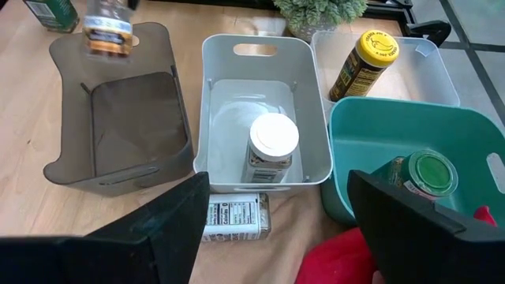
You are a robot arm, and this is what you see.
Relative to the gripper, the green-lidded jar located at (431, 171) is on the right.
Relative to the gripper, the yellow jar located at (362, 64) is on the right.
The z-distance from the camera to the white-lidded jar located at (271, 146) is 23 centimeters.
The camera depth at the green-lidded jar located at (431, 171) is 23 centimeters.
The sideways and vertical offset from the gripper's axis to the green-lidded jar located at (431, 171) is 15 centimeters right and 5 centimeters down.
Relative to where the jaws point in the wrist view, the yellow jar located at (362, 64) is 4 centimeters up.
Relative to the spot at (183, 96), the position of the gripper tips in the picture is lower.
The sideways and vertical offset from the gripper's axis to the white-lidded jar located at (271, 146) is 1 centimeter right and 3 centimeters down.
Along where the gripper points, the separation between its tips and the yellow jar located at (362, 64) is 23 centimeters.
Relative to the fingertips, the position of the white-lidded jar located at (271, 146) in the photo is higher.
